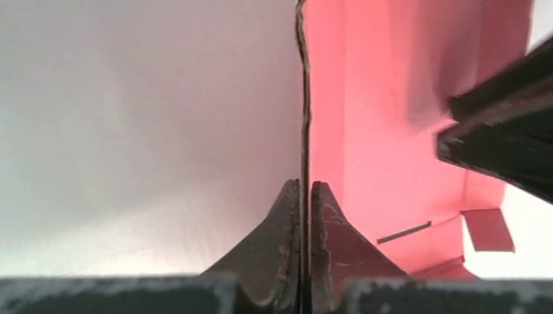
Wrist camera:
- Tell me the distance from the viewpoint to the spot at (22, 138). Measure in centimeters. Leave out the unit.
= 17.1
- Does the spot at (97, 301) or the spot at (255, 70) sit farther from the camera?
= spot at (255, 70)
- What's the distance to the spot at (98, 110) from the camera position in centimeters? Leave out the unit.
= 17.9
